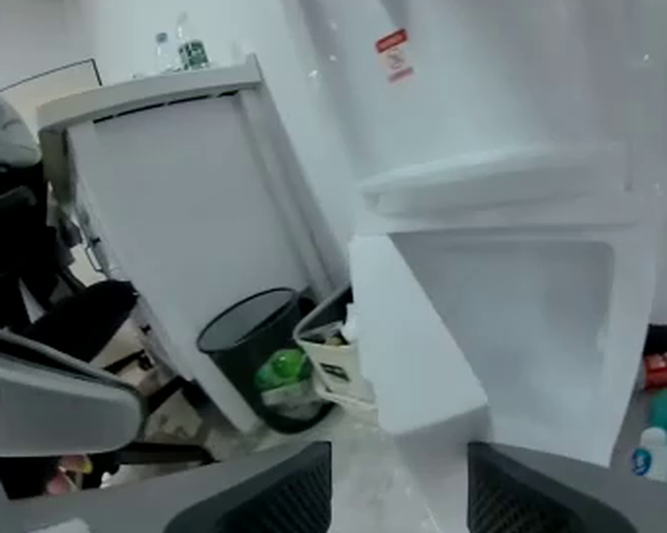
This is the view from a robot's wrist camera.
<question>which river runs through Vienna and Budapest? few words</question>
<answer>The Danube</answer>
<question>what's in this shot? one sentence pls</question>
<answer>A tilted wrist-camera view of a white box-like appliance or cabinet with an open compartment, with dark gripper fingers at the bottom, waste bins and a white desk to the left, and bottles on top of the desk.</answer>
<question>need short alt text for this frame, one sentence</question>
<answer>Gripper facing a white open compartment in a cluttered room.</answer>
<question>Along the viewing direction, how far away is the point @ <406, 336>? Answer in centimetres.</question>
<answer>~13.0 centimeters.</answer>
<question>Please tell me the depth of pixel <564, 223> as seen from the camera. Answer in centimetres.</question>
<answer>~16.3 centimeters.</answer>
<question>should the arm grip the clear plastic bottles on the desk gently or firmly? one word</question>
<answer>Gently</answer>
